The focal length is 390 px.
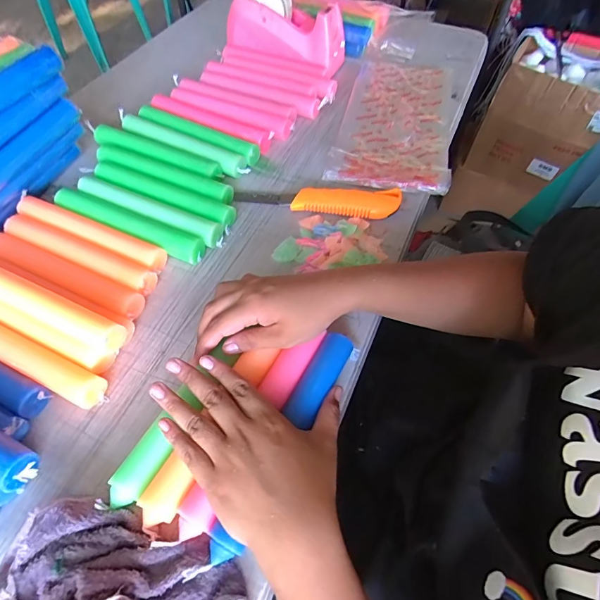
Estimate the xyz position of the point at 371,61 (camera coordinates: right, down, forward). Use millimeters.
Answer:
(122, -407, 671)

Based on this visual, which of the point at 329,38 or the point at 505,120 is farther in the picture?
the point at 505,120

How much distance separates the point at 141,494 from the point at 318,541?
0.14m

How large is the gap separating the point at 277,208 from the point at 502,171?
3.595ft

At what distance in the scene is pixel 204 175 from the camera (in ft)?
1.62

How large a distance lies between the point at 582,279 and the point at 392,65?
21.31 inches

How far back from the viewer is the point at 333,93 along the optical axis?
607 mm

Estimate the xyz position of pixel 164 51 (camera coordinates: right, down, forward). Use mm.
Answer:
(-250, -457, 724)

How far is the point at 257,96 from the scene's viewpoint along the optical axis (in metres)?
0.59

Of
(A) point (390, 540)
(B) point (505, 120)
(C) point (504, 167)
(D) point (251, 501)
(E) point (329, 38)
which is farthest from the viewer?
(C) point (504, 167)

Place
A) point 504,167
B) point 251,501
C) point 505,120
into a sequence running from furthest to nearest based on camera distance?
point 504,167, point 505,120, point 251,501

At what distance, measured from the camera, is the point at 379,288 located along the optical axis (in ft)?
1.13

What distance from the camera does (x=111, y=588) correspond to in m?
0.26

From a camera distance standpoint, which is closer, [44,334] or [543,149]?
[44,334]

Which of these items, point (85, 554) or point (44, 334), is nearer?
point (85, 554)

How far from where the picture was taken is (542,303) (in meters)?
0.33

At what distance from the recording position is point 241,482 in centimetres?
27.0

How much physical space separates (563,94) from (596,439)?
3.900ft

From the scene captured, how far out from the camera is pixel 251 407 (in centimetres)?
30.8

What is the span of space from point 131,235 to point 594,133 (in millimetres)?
1259

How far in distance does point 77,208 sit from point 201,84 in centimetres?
28.4

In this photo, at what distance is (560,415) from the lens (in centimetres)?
26.0

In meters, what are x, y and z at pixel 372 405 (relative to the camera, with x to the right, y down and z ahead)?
(0.099, 0.145, 0.537)
